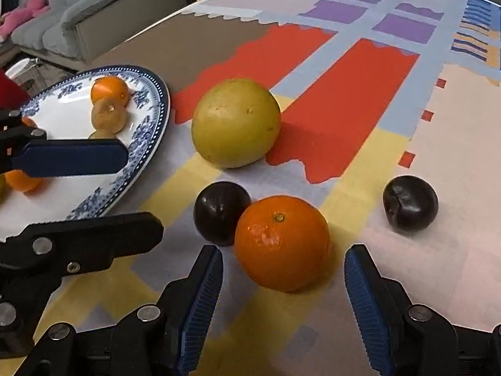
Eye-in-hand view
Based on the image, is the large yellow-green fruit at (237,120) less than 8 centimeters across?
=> yes
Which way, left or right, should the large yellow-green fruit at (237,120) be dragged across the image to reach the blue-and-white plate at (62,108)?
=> left
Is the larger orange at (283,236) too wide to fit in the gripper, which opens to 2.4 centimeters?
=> yes
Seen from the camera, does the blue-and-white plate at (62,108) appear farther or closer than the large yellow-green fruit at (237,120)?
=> farther
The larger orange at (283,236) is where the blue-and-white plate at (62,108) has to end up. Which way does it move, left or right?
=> right
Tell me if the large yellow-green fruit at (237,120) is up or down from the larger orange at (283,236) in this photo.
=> up
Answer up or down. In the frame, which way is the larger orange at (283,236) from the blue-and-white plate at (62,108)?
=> down
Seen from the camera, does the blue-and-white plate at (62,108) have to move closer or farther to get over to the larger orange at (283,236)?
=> closer
